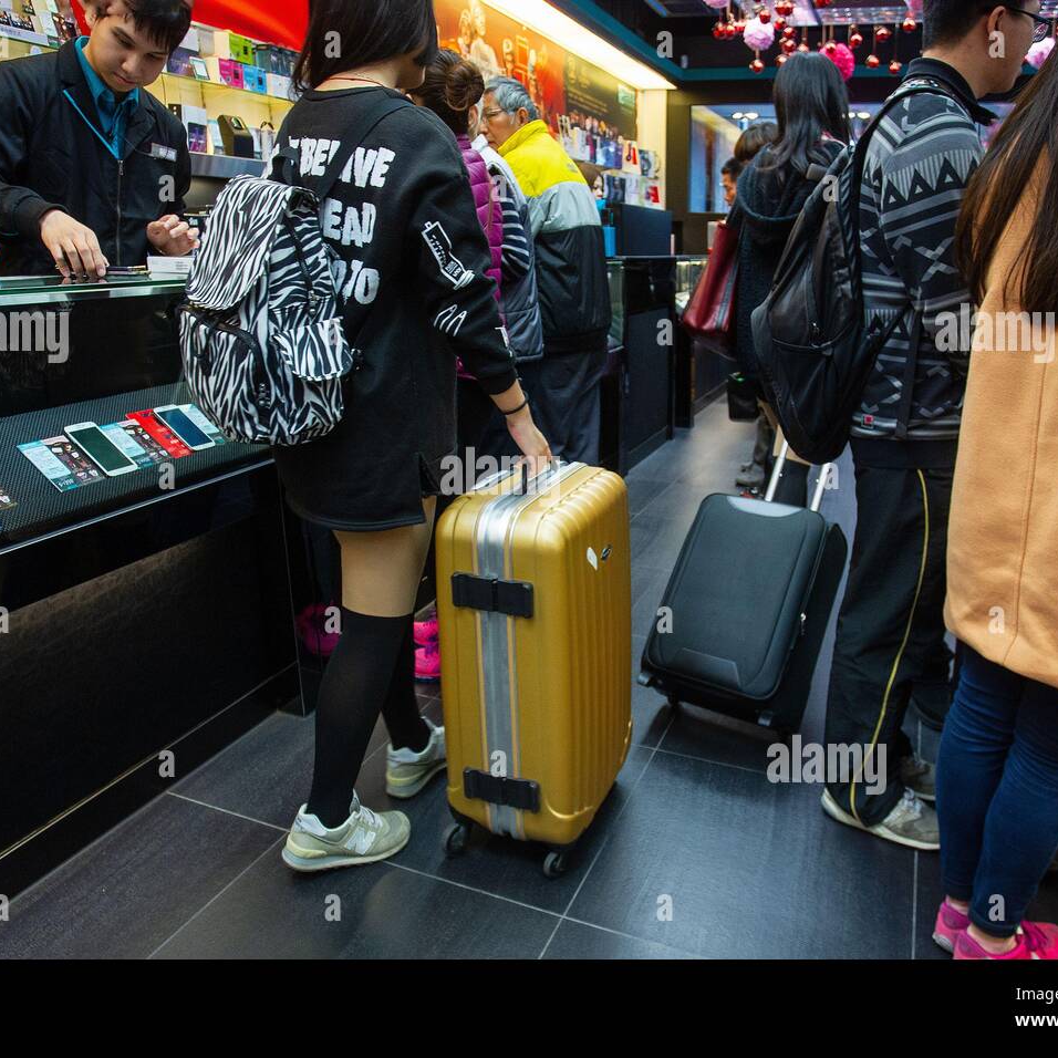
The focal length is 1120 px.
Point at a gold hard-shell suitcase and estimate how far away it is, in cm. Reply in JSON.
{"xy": [533, 652], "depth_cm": 175.0}
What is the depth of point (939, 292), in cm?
164.7
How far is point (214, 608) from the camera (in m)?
2.308
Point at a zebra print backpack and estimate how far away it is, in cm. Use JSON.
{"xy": [269, 306], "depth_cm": 156.7}
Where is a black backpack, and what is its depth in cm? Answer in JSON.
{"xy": [822, 308], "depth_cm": 176.7}
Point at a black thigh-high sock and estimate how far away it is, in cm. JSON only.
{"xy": [352, 705], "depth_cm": 181.9}
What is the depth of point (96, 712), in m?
2.043
